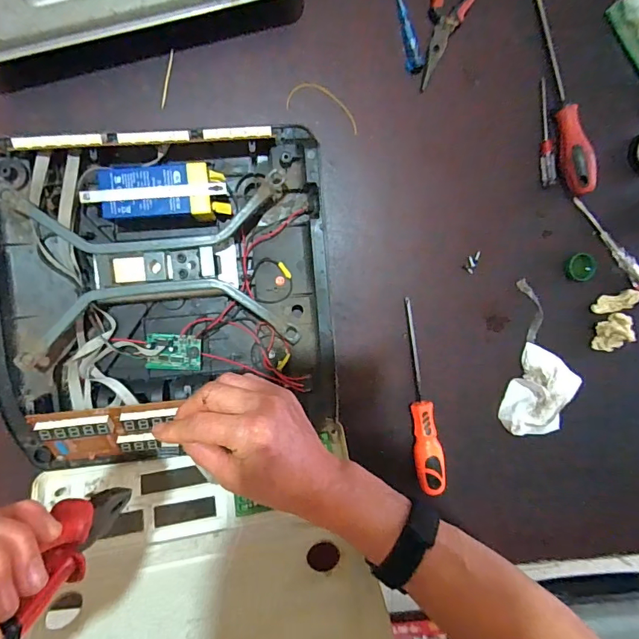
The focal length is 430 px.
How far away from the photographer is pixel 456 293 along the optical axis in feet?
1.686

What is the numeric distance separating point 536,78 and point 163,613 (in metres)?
0.684

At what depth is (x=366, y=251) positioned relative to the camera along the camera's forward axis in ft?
1.649

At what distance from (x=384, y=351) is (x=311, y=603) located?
0.263 metres

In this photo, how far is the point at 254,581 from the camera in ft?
1.313

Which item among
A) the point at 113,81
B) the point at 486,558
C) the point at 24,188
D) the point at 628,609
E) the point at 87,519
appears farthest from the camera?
the point at 628,609

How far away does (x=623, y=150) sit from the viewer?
0.533 meters

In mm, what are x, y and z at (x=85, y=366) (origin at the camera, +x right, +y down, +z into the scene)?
(-229, 46, 426)

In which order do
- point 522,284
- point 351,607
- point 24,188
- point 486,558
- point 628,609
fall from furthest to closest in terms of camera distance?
point 628,609
point 522,284
point 24,188
point 351,607
point 486,558

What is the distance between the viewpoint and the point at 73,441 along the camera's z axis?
0.436m

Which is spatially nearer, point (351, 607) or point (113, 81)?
point (351, 607)

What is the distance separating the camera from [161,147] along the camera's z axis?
0.433 m

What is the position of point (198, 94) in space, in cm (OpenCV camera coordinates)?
(-13.1, -24.2, 46.8)

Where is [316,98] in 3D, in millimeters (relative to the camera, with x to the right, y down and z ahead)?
(-4, -245, 483)

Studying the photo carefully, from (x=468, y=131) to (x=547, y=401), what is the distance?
0.330 meters

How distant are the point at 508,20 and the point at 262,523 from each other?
2.044 feet

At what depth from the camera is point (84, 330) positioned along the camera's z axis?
44.1cm

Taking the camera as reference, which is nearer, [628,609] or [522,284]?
[522,284]

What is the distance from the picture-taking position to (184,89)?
1.534 ft

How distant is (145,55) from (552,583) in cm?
146.4

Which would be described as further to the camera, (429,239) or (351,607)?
(429,239)

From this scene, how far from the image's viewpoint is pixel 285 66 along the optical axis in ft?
1.560

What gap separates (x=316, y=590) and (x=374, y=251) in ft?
1.143
